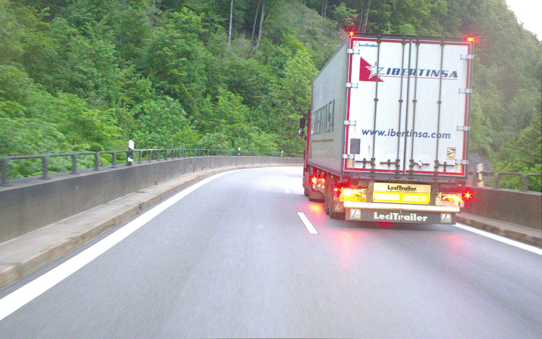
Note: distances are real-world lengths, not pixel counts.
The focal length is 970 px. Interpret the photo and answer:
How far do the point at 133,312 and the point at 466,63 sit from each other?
1130cm

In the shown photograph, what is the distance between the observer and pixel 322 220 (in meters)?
21.9

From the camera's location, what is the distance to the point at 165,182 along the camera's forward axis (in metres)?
31.3

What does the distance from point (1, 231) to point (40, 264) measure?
3.47ft

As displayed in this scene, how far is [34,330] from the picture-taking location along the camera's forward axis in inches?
318

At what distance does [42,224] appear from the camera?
14335mm

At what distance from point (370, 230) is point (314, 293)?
889 centimetres

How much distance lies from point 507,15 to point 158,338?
1245 cm

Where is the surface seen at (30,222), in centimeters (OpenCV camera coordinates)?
(-336, 79, 1365)

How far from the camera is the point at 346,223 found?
21.6m

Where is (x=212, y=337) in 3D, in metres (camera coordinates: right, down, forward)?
(-0.47, 1.41, 8.02)

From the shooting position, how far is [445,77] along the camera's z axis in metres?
18.6

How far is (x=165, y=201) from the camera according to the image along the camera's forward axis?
24.8 metres

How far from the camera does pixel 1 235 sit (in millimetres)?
12196

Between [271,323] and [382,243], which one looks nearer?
[271,323]

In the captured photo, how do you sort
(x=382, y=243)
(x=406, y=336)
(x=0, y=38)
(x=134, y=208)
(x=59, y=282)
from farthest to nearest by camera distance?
(x=0, y=38) → (x=134, y=208) → (x=382, y=243) → (x=59, y=282) → (x=406, y=336)

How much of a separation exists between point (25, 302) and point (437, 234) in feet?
37.2

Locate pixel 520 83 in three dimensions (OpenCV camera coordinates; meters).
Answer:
(4.83, -1.58, 18.59)

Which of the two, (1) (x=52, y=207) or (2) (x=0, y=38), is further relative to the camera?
(2) (x=0, y=38)

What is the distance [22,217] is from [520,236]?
9.83 m

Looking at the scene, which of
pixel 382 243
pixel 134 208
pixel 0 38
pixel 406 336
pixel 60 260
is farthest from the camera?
pixel 0 38

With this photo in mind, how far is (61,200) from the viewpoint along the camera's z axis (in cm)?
1565
